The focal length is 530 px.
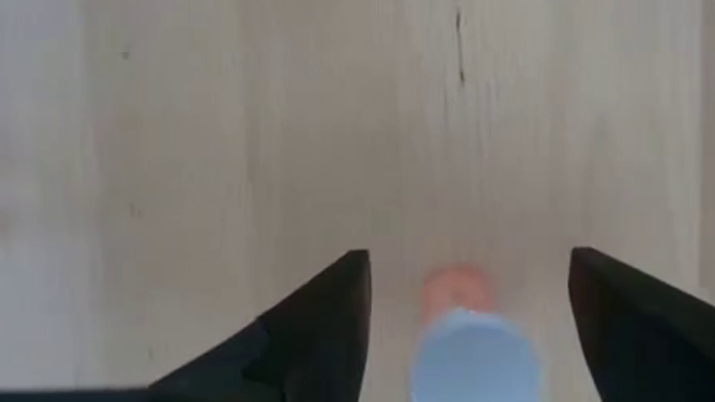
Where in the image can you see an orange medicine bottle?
(468,371)

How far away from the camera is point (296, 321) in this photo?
0.076 metres

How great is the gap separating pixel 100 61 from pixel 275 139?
0.196 ft

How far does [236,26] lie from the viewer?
0.166 meters

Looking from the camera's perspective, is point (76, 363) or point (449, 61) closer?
point (449, 61)

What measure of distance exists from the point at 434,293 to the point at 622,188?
0.067 meters

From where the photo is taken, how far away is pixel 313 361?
0.070 meters

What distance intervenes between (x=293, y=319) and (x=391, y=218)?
91mm

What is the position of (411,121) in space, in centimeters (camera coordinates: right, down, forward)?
(1.7, -2.4, 16.2)

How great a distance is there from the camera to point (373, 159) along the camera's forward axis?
164 mm

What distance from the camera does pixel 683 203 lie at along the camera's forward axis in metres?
0.152

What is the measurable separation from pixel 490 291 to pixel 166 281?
0.102 meters

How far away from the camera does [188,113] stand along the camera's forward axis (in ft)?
0.560

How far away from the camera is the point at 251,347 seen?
0.227 feet

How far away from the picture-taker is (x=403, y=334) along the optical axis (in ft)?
0.550

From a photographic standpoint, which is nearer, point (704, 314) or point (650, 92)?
point (704, 314)

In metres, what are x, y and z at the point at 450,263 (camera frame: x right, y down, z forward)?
(0.029, 0.020, 0.164)

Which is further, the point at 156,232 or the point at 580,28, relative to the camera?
the point at 156,232
